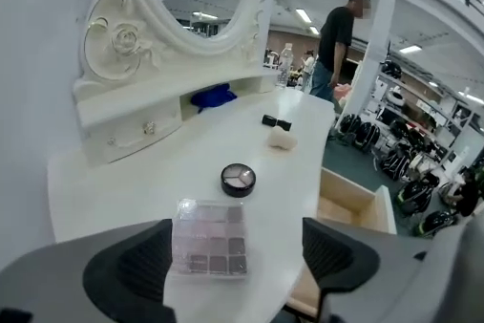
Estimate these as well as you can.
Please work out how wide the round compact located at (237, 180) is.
~4.7cm
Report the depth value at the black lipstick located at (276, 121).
~34.8cm
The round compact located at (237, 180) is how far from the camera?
~19.2cm
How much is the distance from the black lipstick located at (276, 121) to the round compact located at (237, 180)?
~21.4cm
